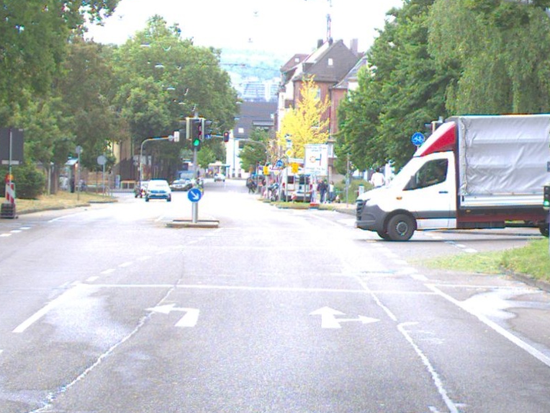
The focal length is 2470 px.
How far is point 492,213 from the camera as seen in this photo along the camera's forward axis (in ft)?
205

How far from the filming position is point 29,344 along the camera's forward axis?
86.2 feet

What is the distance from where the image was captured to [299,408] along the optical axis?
18.6 m

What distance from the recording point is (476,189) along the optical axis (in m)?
62.8

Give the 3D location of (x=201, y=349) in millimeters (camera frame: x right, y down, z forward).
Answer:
(-750, 1450, 25172)

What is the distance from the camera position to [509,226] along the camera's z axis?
6350cm

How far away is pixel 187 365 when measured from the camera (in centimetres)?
2284

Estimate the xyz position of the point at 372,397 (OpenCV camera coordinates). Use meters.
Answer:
(0.77, 1.50, 19.46)

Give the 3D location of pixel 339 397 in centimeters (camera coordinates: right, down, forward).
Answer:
(51, 150, 1948)

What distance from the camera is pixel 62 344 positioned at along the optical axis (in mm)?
26309

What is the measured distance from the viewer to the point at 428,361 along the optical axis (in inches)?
941

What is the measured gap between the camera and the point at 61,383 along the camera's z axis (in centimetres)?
2071
